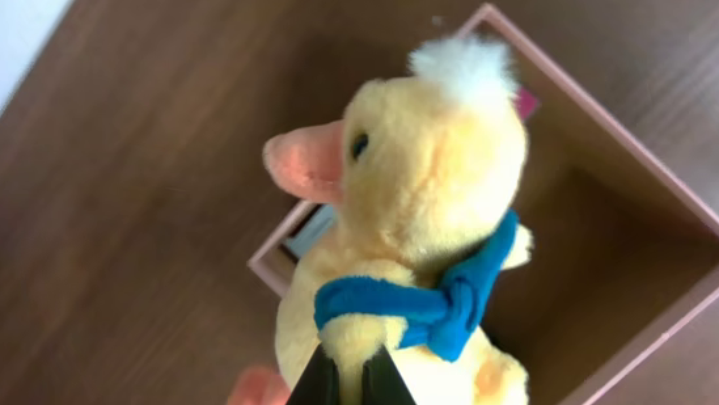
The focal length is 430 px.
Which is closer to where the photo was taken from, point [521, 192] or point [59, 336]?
Point [521, 192].
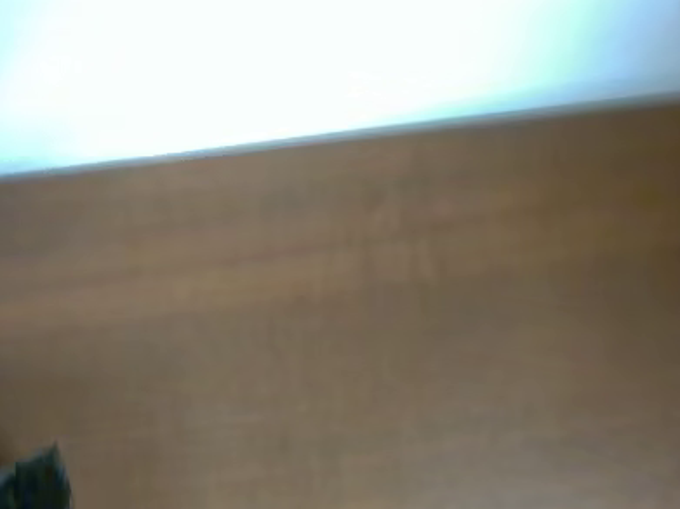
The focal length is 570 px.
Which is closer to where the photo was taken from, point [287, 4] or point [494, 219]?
Point [287, 4].
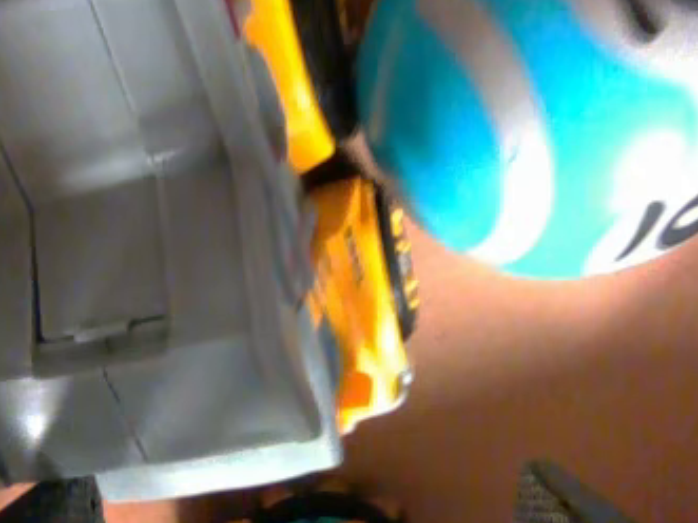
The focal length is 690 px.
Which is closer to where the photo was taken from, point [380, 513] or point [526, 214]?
Point [526, 214].
